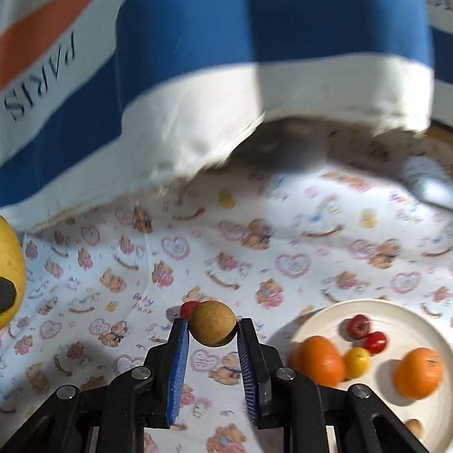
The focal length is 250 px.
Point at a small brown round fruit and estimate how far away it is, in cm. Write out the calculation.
Pixel: (213, 321)
Opposite edges: (203, 344), (223, 303)
Apparent span = √((223 - 203)² + (344 - 303)²) = 46 px
Physical span ≈ 2.2 cm
Distance from the camera = focal length · physical span / apparent span = 250 · 2.2 / 46 = 12.0 cm
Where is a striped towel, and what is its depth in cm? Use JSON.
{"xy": [70, 98], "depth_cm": 16.1}
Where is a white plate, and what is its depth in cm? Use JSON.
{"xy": [407, 330], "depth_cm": 20.4}
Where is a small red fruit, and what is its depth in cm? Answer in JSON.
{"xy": [359, 327], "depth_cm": 21.1}
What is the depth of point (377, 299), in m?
0.227
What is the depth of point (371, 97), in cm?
10.0
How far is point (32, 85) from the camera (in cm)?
16.2
